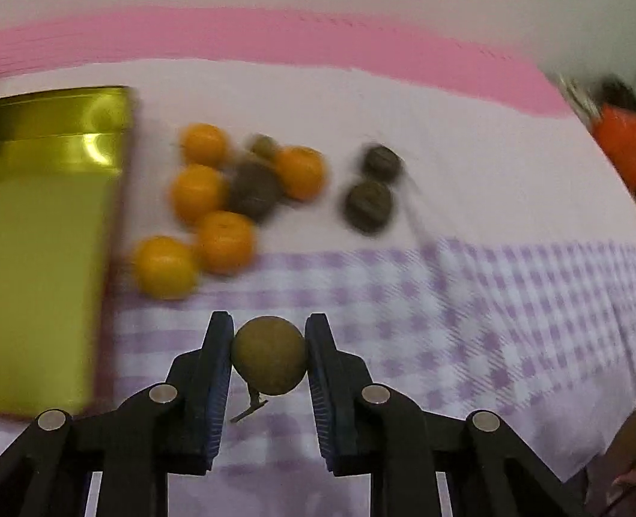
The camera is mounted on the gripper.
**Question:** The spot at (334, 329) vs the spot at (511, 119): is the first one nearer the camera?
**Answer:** Yes

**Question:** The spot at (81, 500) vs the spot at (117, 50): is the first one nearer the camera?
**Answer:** Yes

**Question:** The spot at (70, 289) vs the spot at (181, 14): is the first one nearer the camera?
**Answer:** Yes

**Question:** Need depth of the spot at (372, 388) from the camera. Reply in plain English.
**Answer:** 8.5 centimetres.

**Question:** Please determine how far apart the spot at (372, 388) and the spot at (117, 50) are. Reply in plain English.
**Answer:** They're about 41.2 centimetres apart.

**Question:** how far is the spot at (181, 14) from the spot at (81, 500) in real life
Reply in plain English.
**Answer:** 51.0 centimetres

